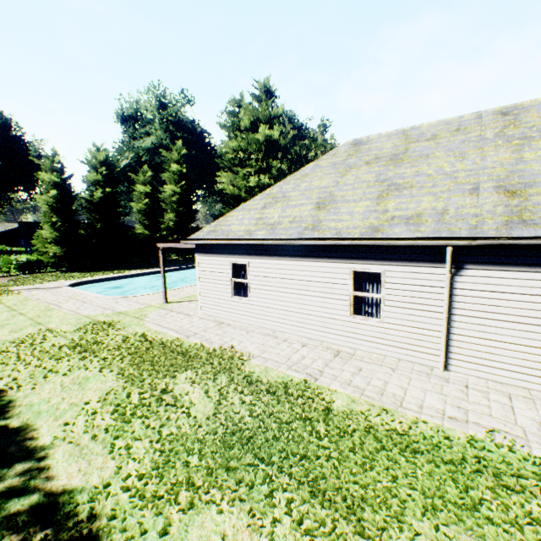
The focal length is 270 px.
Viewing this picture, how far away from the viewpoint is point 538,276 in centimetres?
582

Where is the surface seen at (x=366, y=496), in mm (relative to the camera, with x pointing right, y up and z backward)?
(1316, -3102, -3711)

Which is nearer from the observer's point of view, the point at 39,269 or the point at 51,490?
the point at 51,490

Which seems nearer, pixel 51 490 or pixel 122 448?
pixel 51 490

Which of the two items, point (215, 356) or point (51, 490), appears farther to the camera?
point (215, 356)

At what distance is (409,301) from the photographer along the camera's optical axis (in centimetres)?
736

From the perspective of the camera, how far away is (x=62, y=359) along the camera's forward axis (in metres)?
8.11

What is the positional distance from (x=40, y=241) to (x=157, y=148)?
71.3ft

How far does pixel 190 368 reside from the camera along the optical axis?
7.38 meters

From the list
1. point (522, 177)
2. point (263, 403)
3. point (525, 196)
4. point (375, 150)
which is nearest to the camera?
point (263, 403)

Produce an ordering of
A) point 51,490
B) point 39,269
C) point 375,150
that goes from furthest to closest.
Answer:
point 39,269
point 375,150
point 51,490

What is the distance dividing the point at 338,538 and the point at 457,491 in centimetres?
183

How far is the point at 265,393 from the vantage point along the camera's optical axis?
6098 mm

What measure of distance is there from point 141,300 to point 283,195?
10.1 metres

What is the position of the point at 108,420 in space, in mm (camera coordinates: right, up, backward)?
(-3247, -3010, -5426)

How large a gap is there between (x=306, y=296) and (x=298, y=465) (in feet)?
17.9

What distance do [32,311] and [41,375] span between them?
340 inches

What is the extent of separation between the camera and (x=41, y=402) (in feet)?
19.9

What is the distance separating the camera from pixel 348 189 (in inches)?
381

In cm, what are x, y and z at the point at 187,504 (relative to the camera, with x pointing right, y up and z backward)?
(-114, -320, -371)

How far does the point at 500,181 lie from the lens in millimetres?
7062

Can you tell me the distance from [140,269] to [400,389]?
28.9 meters

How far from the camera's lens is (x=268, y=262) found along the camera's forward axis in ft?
32.7
